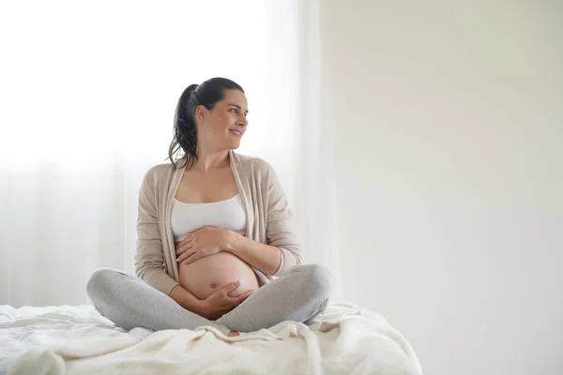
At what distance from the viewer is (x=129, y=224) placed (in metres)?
2.67

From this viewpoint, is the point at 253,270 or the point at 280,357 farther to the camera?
the point at 253,270

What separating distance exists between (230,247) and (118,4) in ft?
5.04

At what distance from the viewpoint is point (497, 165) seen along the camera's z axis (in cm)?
275

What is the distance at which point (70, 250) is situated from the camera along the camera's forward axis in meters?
2.68

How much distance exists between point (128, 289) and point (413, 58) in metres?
1.86

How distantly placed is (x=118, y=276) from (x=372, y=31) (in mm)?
1804

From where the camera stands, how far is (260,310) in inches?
59.1

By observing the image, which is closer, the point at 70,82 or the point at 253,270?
the point at 253,270

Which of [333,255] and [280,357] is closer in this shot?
[280,357]

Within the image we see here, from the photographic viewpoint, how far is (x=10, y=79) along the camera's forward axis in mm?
2703

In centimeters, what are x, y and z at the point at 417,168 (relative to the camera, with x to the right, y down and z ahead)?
(65, -9, 275)

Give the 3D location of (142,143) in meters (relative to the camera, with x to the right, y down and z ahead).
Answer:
(-0.66, -0.21, 2.71)

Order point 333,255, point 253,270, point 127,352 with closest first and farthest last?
point 127,352 → point 253,270 → point 333,255

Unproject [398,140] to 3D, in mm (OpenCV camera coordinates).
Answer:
(560, -227, 2762)

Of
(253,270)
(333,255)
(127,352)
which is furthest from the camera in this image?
(333,255)

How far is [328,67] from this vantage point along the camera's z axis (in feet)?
9.12

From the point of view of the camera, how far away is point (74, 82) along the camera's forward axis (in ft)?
8.89

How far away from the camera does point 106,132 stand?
270 cm

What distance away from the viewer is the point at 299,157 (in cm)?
271

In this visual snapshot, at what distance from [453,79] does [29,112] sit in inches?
79.7

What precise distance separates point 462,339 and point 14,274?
82.7 inches

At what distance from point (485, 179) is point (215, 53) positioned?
1.42 metres
